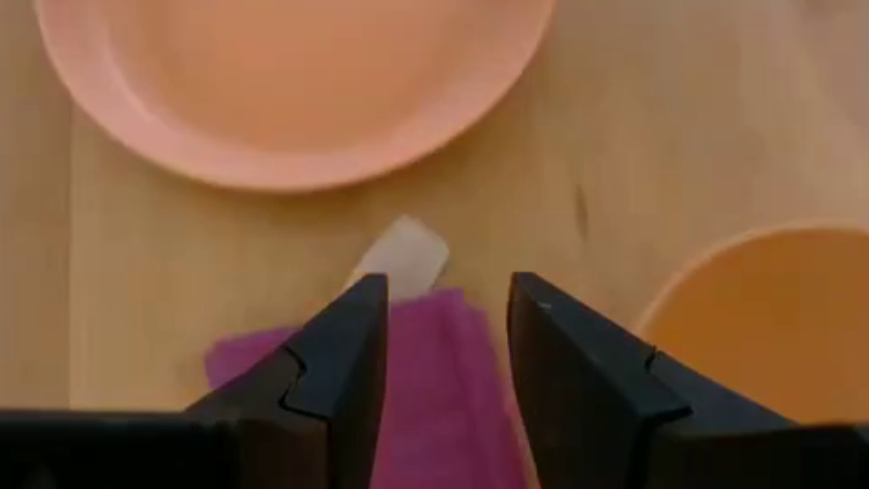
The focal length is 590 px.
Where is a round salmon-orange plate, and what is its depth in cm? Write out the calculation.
Position in the image: (294, 8)
Endpoints: (42, 27), (543, 27)
Size in the image = 543 - 42 = 501 px
Physical size ≈ 22.6 cm
Distance = focal length × physical size / size in the image = 590 × 22.6 / 501 = 26.6 cm
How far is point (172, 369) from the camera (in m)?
0.252
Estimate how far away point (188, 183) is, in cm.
27.4
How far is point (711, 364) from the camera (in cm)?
24.3
